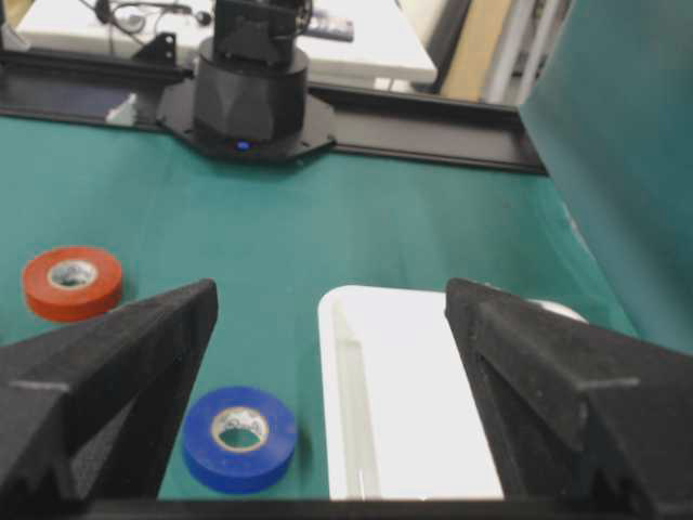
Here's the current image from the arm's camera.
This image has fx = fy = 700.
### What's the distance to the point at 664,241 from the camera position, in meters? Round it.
0.60 m

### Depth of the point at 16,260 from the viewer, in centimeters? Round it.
57 cm

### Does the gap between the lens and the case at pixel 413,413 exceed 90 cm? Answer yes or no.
no

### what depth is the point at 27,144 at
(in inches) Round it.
28 in

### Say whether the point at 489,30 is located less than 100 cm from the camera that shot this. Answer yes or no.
no

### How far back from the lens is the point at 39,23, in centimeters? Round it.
108 cm

